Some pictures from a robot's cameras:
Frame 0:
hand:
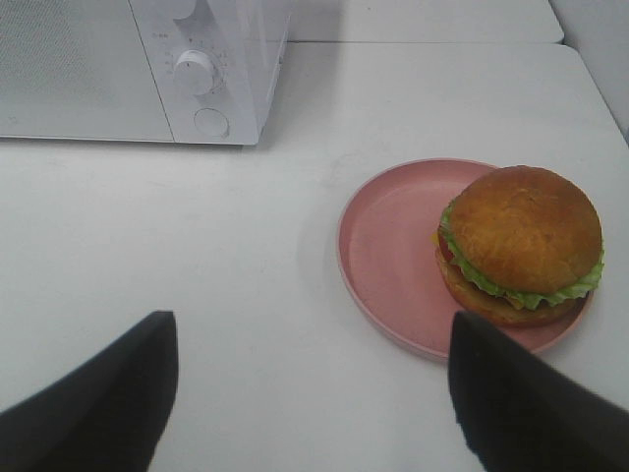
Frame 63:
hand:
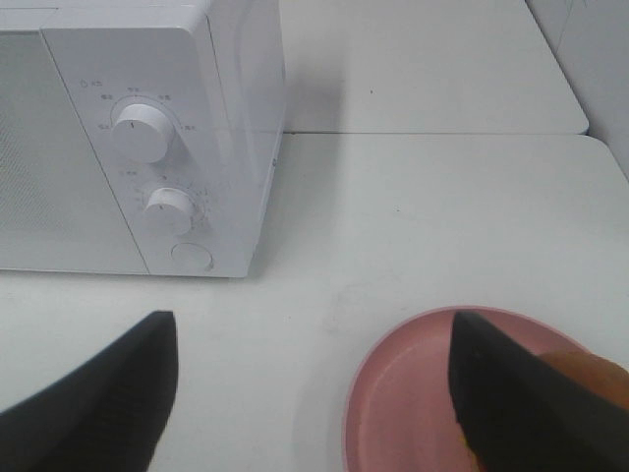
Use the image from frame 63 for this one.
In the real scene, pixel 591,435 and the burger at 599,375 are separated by 25.1 cm, point to point.
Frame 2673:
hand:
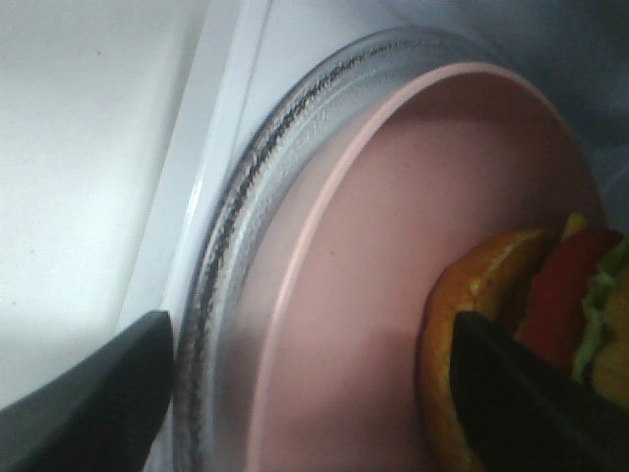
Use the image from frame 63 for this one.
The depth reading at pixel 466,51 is 76.5 cm.
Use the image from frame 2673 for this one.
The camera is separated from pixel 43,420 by 7.1 cm.
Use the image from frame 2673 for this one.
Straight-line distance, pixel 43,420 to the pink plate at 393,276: 12.9 cm.
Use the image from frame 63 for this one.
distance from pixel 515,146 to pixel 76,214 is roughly 48.4 cm
